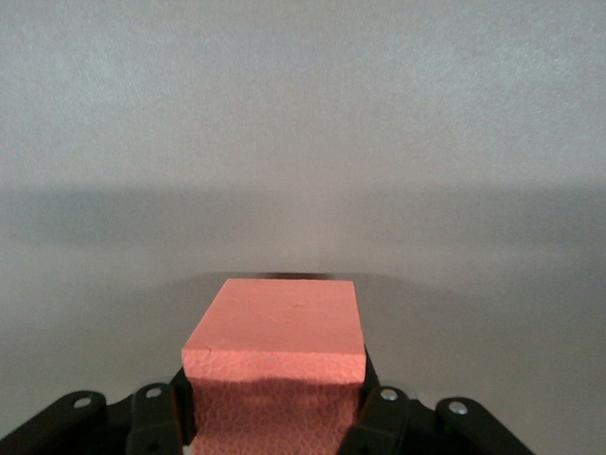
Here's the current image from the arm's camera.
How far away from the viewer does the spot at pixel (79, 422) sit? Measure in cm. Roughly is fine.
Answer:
Approximately 10 centimetres
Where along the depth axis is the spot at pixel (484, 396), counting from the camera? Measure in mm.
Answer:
Approximately 211 millimetres
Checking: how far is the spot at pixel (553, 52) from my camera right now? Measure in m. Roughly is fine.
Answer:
Approximately 0.17 metres
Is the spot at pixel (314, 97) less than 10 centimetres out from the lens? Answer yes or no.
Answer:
No
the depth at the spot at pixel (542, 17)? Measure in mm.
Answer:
Approximately 163 millimetres
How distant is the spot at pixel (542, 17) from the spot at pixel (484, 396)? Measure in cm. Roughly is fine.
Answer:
Approximately 20 centimetres
